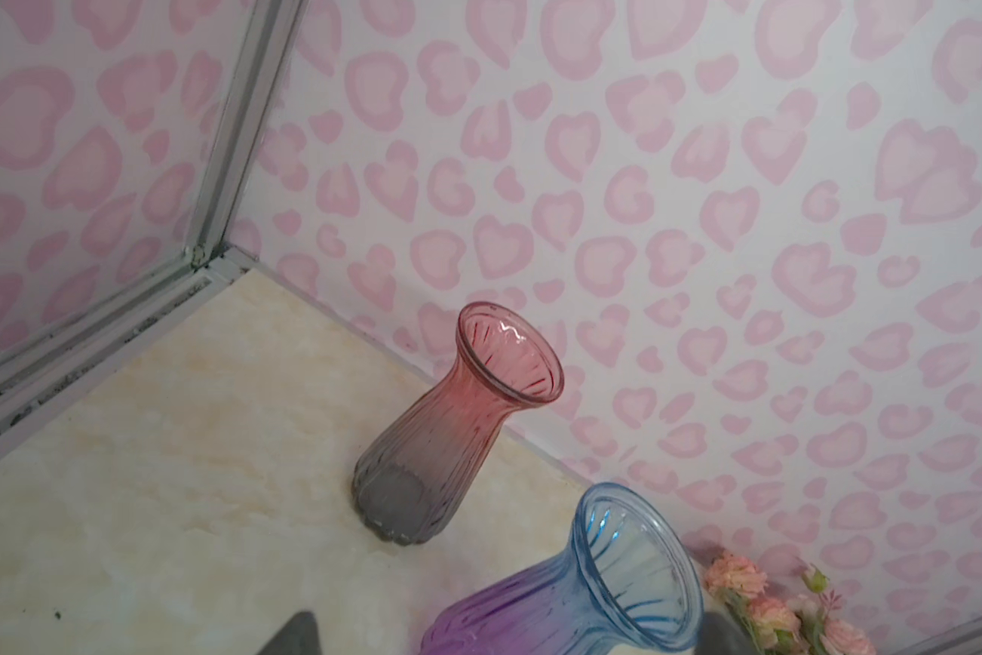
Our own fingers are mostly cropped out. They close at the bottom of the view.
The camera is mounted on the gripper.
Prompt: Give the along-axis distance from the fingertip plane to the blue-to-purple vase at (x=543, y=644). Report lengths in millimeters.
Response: About 152 mm.

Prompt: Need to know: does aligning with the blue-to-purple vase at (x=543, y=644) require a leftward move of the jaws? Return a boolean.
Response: False

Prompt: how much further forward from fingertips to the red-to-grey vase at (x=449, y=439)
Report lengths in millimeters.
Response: About 281 mm.

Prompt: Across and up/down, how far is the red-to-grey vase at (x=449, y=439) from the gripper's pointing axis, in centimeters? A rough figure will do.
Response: 4 cm left and 16 cm down.

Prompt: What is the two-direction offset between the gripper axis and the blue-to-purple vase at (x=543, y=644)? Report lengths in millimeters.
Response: 29 mm right and 218 mm down.

